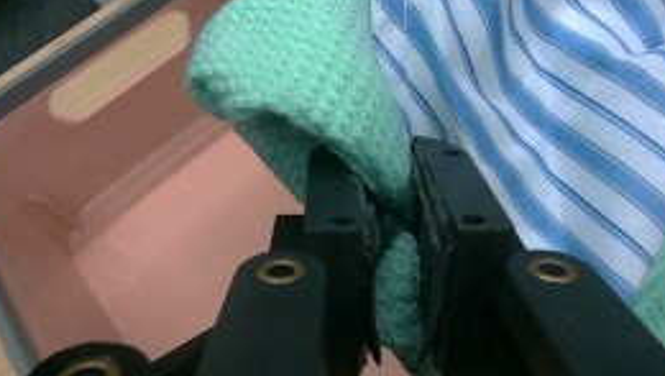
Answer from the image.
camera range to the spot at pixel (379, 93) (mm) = 95
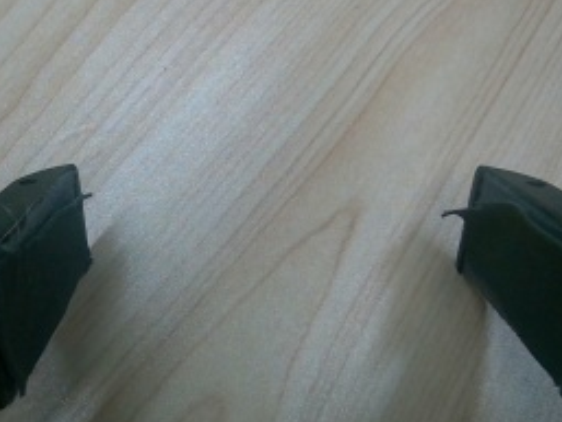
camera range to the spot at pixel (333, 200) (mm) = 110
